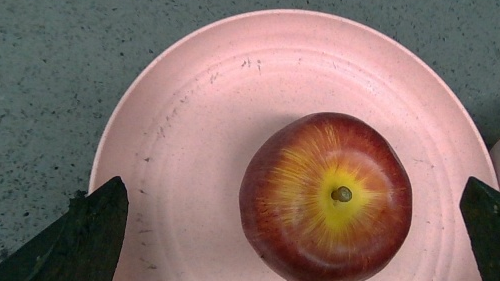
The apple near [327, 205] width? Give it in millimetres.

around 75 millimetres

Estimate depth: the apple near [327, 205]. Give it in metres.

around 0.167 metres

